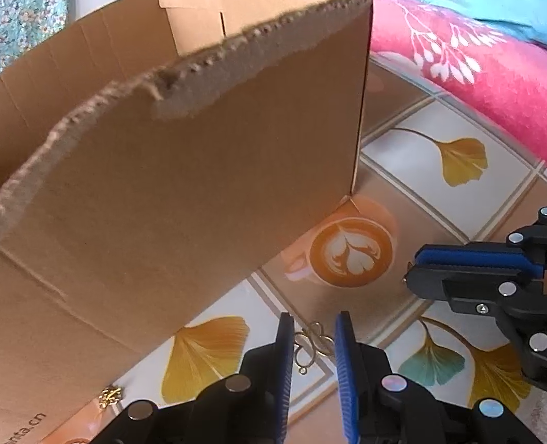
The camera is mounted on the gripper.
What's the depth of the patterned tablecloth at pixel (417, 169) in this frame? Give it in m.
Its depth is about 0.180 m.
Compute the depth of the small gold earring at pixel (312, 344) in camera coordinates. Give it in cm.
Depth: 12.8 cm.
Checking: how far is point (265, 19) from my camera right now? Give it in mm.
Around 136 mm.
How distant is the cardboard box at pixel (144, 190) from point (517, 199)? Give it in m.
Approximately 0.202 m.
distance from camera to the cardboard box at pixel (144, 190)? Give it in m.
Around 0.082 m.
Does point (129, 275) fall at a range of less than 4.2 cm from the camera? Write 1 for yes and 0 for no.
0
